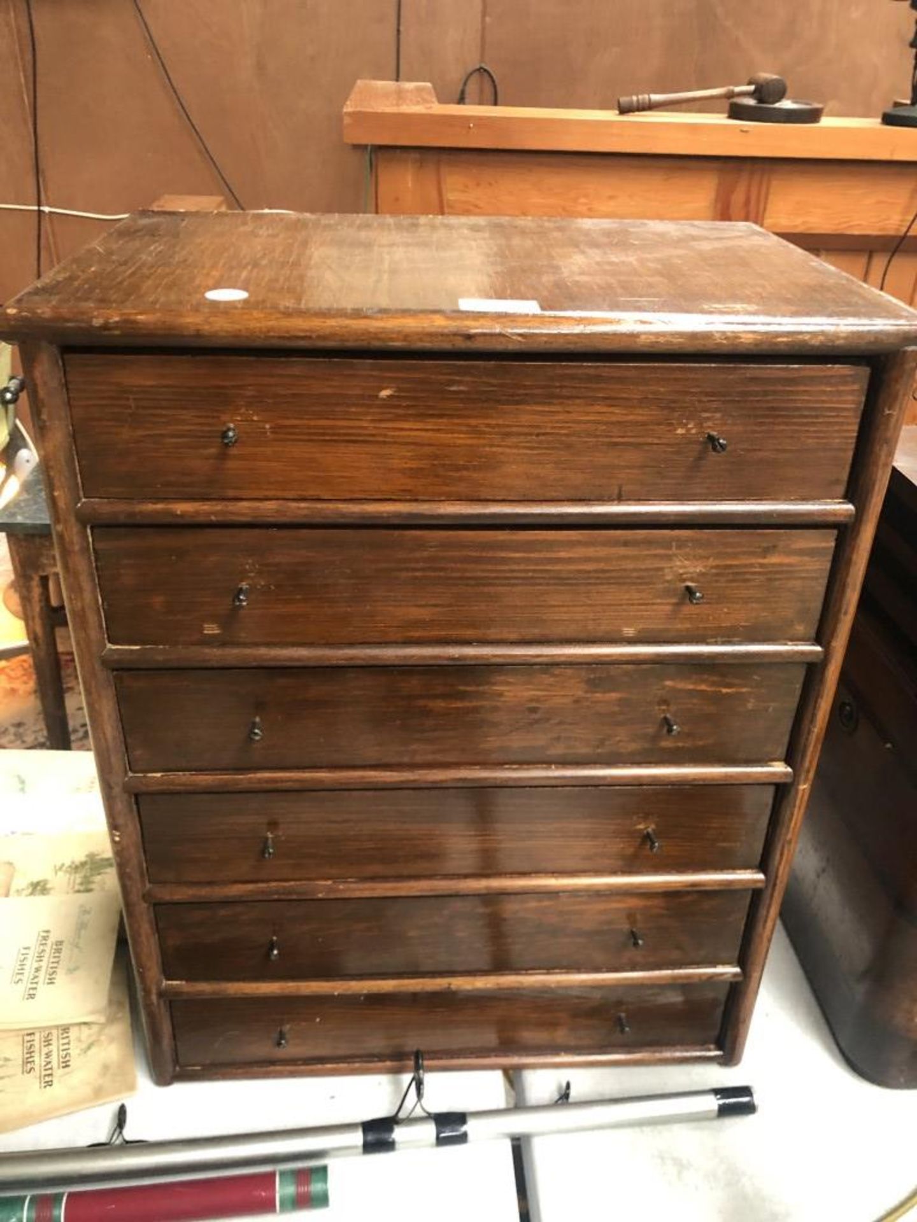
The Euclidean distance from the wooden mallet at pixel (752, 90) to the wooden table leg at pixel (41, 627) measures 1.26 m.
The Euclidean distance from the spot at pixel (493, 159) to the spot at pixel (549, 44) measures 0.87 m.
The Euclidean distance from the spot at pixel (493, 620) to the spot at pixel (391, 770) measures 0.19 m.
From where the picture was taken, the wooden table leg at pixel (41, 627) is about 1.95 m away.
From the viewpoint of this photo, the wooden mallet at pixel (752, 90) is 2.14 m away.
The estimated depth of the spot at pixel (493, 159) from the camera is 2.07 m.
